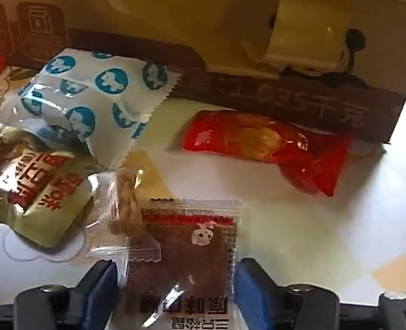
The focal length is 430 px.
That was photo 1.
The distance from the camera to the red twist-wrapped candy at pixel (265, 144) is 8.3 in.
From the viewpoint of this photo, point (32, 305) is 3.3 in away.
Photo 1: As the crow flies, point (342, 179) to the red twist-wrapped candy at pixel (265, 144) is 1.8 in.
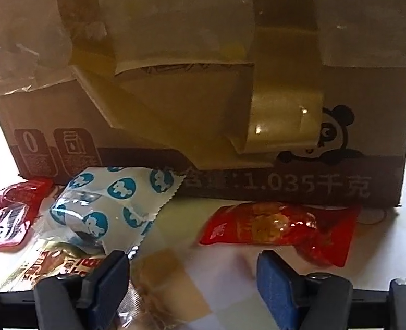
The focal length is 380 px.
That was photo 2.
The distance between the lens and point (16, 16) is 8.6 in.
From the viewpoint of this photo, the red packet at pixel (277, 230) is 7.8 in away.
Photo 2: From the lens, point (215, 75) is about 7.9 in away.
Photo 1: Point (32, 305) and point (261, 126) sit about 6.3 in from each other.
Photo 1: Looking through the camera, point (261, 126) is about 8.7 in away.
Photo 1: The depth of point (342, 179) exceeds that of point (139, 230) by 2.9 in.
